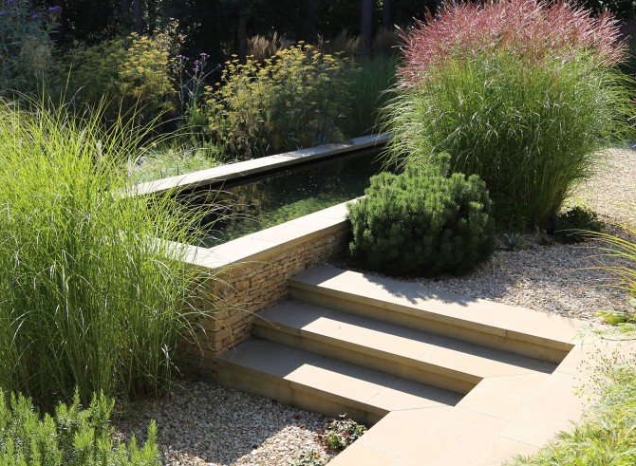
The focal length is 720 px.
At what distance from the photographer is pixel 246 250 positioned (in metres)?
4.35

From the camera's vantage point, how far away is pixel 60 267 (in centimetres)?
333

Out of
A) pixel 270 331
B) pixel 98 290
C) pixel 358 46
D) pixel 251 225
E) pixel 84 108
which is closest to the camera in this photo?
pixel 98 290

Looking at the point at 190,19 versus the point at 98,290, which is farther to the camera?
the point at 190,19

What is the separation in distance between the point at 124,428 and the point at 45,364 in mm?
509

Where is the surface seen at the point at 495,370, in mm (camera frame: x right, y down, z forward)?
(950, 735, 3849)

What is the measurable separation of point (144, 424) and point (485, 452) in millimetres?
1727

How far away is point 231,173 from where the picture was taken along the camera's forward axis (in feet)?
22.1

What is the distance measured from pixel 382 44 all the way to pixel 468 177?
31.3 feet

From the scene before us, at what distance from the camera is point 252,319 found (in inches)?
175

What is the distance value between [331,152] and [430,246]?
11.7ft

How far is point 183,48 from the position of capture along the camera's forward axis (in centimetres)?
1517

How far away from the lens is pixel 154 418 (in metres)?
3.75

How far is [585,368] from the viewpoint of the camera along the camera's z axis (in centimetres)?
353

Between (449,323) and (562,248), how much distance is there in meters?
1.74

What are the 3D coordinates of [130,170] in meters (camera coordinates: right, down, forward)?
(-1.05, -0.35, 4.00)

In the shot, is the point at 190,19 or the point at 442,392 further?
the point at 190,19

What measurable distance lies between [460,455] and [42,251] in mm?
2098

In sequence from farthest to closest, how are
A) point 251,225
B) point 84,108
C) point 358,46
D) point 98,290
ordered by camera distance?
point 358,46, point 84,108, point 251,225, point 98,290

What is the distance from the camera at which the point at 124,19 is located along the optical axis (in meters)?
17.5

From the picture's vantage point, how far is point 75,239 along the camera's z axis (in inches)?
133

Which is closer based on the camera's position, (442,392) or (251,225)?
(442,392)

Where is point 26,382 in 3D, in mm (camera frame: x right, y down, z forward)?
(-1435, 733, 3520)
